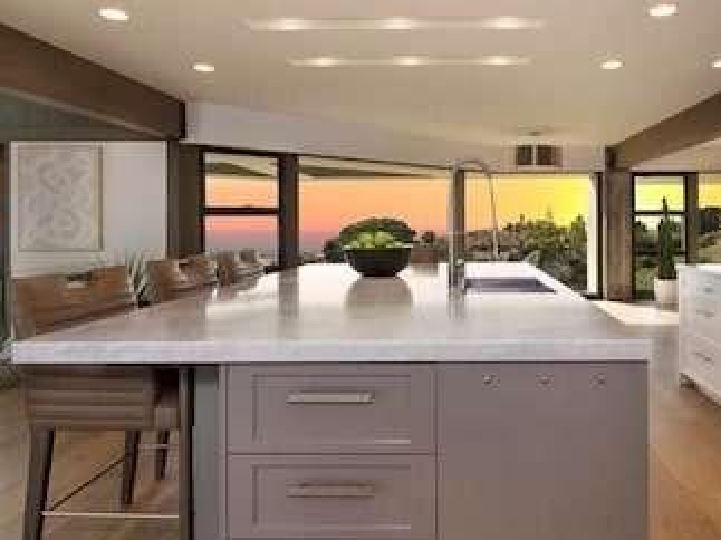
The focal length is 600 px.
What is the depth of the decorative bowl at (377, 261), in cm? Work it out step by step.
Edges: (345, 260), (411, 258)
Real size ≈ 31.8 cm
Size in the image = sqrt((411 - 345)^2 + (260 - 258)^2) = 66 px
Depth = focal length * real size / size in the image = 600 * 31.8 / 66 = 289.1 cm
